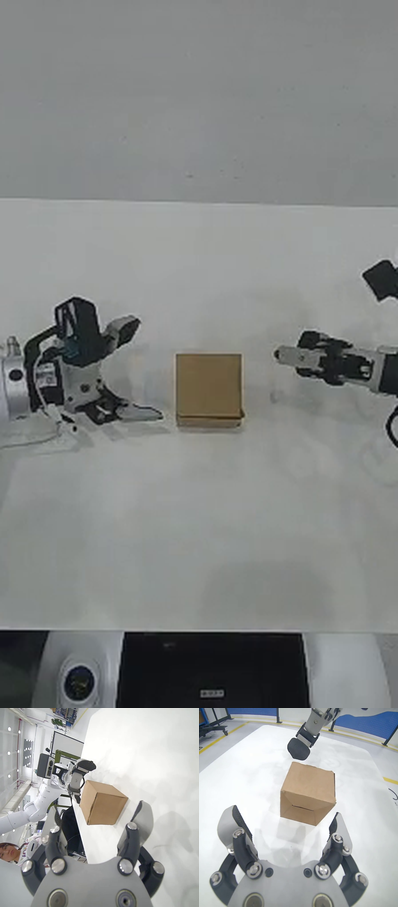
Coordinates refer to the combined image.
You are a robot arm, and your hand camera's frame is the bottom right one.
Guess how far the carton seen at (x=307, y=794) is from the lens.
Roughly 13.3 cm.

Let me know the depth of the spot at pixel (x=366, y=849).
About 18.7 cm.

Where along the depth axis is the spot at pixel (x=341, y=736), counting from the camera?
I'd say 225.2 cm.

